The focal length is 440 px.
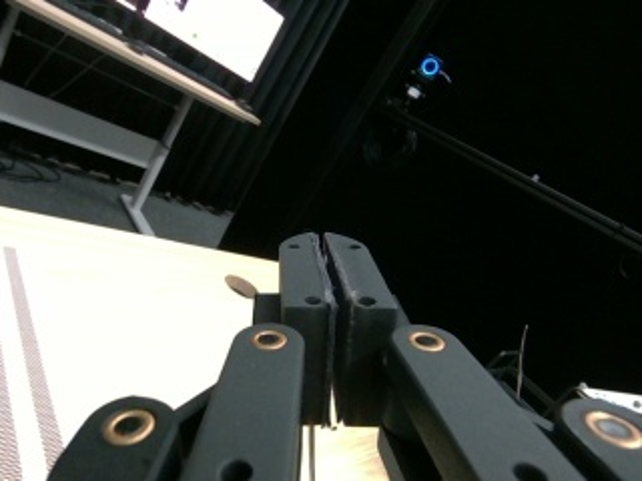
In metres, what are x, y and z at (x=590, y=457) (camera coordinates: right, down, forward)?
(0.031, 0.025, 0.053)

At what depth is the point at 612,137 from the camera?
125.5 cm

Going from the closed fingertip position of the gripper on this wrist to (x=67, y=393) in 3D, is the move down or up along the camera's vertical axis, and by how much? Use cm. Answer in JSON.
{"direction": "down", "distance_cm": 9.1}

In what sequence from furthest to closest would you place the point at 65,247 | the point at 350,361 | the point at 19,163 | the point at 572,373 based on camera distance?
the point at 19,163 > the point at 572,373 > the point at 65,247 > the point at 350,361

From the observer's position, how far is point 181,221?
2365 mm

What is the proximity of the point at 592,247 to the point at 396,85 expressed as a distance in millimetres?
877

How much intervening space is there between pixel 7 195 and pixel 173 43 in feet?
3.266

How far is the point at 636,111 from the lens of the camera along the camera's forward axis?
4.036 feet

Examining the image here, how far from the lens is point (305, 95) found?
5.187 feet

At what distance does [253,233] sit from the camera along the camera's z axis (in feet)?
5.819

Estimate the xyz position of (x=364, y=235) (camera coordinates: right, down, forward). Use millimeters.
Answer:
(163, -20, 1732)

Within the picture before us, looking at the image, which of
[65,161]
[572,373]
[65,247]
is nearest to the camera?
[65,247]

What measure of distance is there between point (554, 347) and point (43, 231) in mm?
1299

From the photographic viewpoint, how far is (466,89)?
1556 millimetres

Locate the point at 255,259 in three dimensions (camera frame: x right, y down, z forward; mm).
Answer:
(-99, 29, 650)

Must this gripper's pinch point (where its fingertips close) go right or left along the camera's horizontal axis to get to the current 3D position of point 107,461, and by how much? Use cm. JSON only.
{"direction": "left", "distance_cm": 2.3}

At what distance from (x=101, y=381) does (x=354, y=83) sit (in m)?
1.562

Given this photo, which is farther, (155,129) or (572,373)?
(155,129)

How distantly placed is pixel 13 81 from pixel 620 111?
7.243 ft

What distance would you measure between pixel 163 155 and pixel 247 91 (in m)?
0.672

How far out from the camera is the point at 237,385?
2.32 inches

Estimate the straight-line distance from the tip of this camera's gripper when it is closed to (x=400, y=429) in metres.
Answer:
0.049

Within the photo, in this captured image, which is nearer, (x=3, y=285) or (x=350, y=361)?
(x=350, y=361)

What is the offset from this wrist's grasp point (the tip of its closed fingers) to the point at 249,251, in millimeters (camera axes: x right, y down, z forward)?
(-300, 38, 1690)

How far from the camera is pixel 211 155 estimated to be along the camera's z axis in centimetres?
252.9

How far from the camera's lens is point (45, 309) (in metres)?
0.313

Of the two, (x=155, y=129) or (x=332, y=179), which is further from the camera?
(x=155, y=129)
